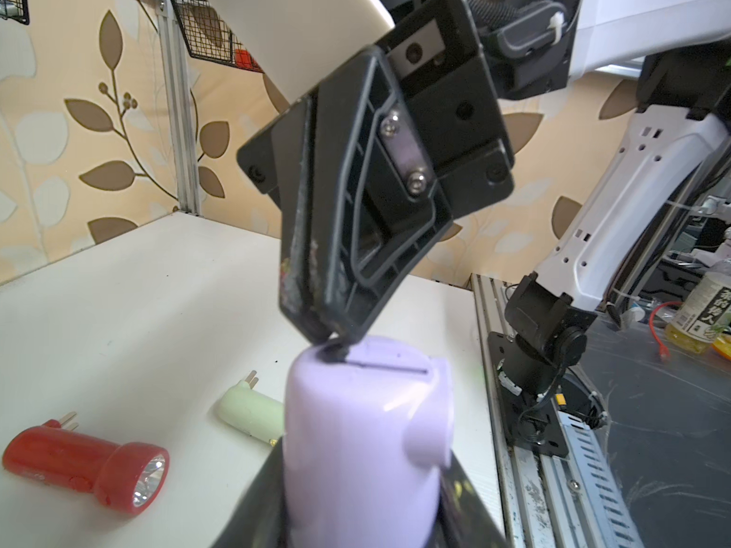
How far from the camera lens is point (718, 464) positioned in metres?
0.387

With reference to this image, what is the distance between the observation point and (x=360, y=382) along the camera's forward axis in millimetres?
68

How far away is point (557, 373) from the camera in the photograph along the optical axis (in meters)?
0.389

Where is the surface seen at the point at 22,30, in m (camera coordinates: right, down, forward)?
(-0.483, -0.321, 0.439)

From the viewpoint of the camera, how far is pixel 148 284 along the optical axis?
50.5cm

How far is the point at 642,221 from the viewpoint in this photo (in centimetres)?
32.1

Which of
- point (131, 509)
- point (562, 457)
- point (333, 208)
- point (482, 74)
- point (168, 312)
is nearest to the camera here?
point (333, 208)

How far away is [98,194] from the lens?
0.594m

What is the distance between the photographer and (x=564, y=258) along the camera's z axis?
1.185 ft

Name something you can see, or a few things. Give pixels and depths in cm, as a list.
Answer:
- red flashlight [73,461]: 25.3 cm
- bottle [712,306]: 55.7 cm
- pale green flashlight [251,412]: 31.7 cm

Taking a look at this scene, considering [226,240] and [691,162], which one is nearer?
[691,162]

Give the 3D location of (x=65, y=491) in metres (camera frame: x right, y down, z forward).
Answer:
(-0.252, 0.171, 0.260)

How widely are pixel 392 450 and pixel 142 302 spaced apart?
20.76 inches

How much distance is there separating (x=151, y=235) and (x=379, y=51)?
68.7 centimetres

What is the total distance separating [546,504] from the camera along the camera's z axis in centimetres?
31.9

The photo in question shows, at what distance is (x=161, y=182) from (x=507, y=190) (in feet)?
2.676

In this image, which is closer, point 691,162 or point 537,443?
point 691,162

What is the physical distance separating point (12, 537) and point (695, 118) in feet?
2.122
